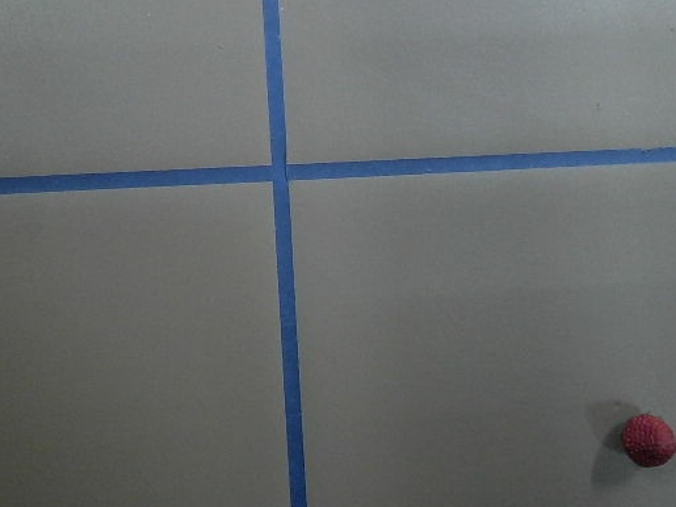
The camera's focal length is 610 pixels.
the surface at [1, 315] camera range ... 0.363 metres
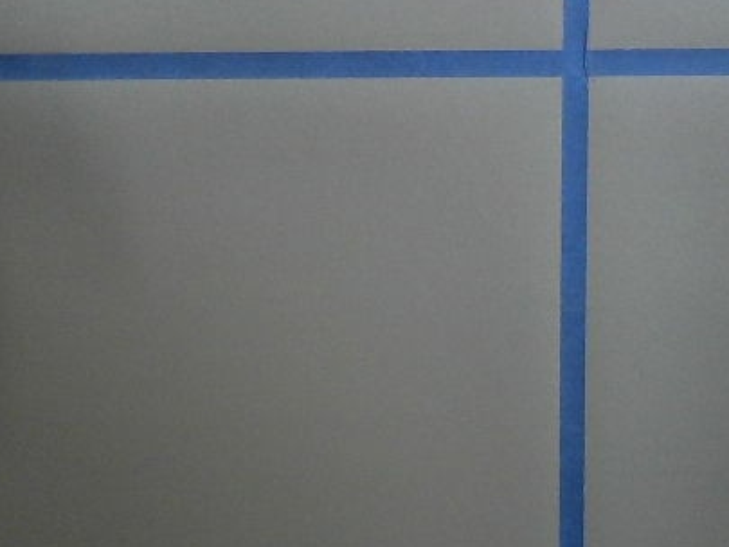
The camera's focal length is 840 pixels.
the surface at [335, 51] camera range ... 0.319 metres
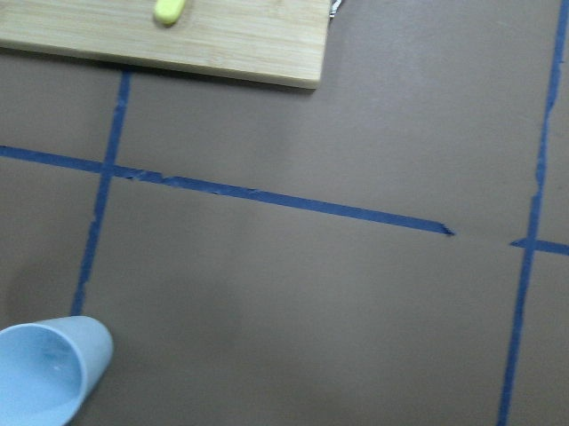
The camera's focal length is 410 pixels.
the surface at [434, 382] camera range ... 0.371 metres
